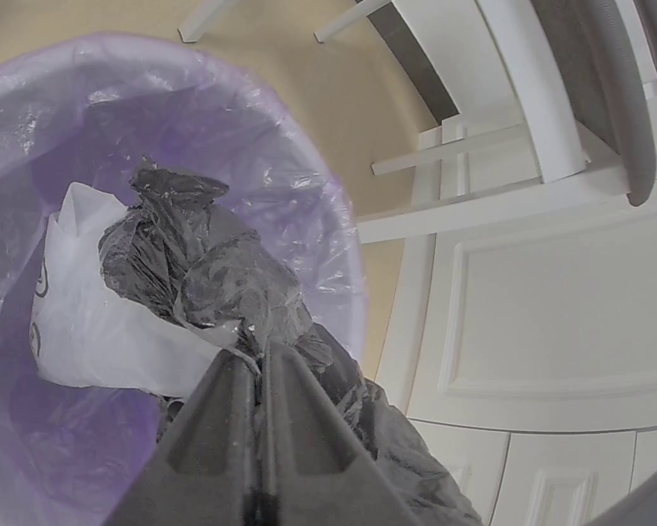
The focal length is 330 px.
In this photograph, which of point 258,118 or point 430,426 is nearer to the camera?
point 258,118

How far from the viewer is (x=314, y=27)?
62.7cm

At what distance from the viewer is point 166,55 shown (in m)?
0.111

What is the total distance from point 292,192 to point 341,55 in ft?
2.216

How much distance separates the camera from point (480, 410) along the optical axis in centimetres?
52.3

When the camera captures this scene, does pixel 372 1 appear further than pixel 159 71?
Yes

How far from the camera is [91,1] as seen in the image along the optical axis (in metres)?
0.250

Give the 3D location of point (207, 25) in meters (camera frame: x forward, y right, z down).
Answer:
(0.347, -0.155, -0.315)

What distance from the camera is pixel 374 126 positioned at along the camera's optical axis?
0.775 meters

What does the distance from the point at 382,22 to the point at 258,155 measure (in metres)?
0.989

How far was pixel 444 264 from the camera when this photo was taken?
2.321 ft

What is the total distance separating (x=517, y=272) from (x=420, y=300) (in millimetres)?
199

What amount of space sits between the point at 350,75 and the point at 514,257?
538 millimetres

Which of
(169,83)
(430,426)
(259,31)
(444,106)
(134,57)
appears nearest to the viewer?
(134,57)

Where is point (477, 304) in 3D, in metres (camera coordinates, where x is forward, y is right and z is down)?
(0.623, 0.277, 0.084)

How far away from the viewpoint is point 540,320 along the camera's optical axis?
0.535 metres

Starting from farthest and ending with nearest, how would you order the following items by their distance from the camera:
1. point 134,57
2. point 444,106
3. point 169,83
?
1. point 444,106
2. point 169,83
3. point 134,57

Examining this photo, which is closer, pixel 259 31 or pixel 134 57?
pixel 134 57

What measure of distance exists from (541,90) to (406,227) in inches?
7.04

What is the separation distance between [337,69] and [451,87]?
56.9 cm

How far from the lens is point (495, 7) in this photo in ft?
0.661

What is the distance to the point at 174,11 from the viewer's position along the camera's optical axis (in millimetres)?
349

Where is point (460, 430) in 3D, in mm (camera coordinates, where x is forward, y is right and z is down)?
(524, 217, 273)
